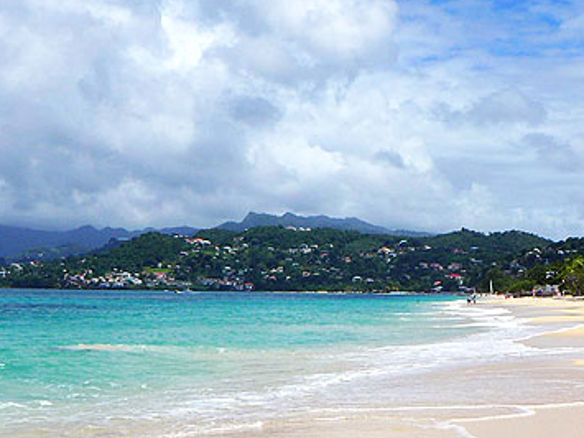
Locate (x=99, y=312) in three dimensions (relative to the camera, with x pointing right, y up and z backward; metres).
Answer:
(-15.94, -8.01, -68.24)

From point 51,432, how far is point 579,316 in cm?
4443

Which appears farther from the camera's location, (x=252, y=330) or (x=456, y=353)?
(x=252, y=330)

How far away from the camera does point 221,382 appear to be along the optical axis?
1602cm

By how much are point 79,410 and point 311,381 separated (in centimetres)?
498

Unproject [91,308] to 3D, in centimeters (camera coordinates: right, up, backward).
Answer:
(-1891, -881, -7776)

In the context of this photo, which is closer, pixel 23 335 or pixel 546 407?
pixel 546 407

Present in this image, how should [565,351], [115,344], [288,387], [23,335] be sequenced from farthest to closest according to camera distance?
[23,335]
[115,344]
[565,351]
[288,387]

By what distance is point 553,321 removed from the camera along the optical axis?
4384 centimetres

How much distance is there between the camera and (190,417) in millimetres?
11395

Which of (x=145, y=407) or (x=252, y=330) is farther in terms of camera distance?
(x=252, y=330)

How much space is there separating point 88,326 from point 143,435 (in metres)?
34.3

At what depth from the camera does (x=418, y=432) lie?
924 cm

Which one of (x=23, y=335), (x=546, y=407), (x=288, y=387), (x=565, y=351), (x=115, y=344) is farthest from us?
(x=23, y=335)

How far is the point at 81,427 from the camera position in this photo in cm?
1083

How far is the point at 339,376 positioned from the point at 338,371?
1.16m

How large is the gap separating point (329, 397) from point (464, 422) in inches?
138

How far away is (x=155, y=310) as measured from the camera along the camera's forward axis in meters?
74.2

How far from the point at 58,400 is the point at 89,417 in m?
2.25

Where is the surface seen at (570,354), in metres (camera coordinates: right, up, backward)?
(7.40, -3.61, -20.27)

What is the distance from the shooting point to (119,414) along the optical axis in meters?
12.0

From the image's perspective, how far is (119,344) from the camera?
28707 millimetres

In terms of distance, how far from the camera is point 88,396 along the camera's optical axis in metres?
14.3
